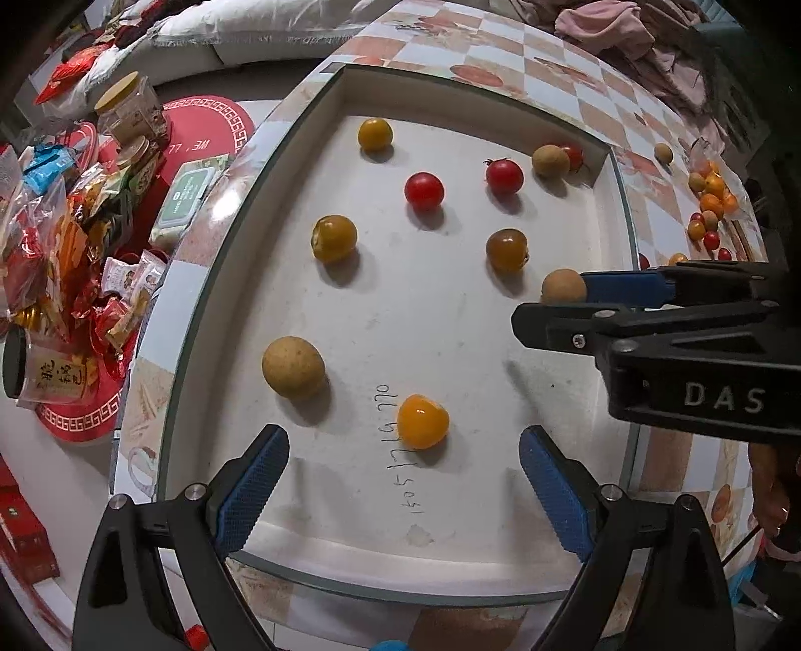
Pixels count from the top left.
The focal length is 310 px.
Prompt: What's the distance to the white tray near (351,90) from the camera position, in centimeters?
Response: Roughly 17 centimeters from the viewpoint.

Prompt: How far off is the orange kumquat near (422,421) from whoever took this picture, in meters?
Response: It's 0.12 meters away.

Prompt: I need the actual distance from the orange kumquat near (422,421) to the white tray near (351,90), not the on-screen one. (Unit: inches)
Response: The distance is about 9 inches.

